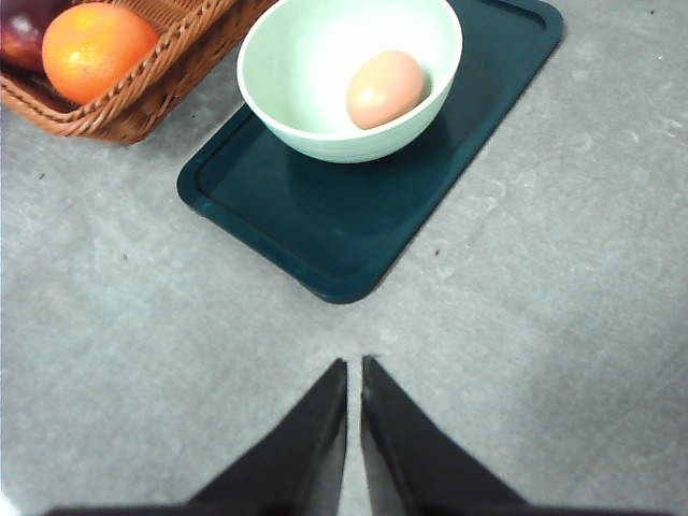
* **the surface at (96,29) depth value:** 12.6 inches
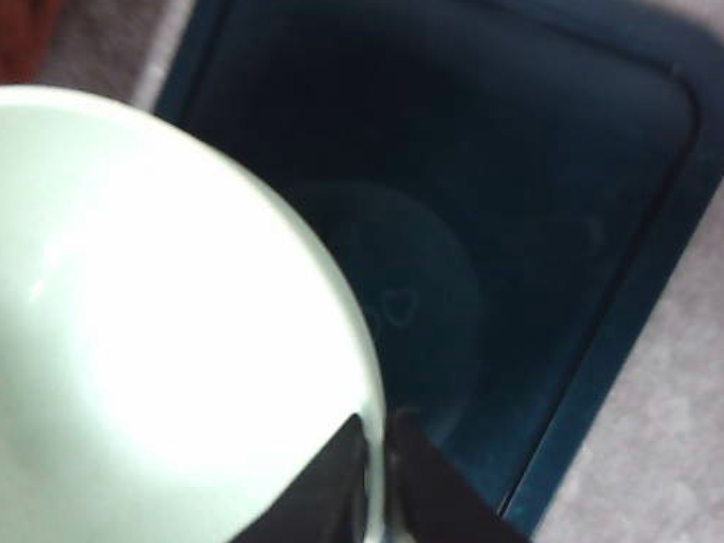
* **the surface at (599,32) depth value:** 6.8 inches
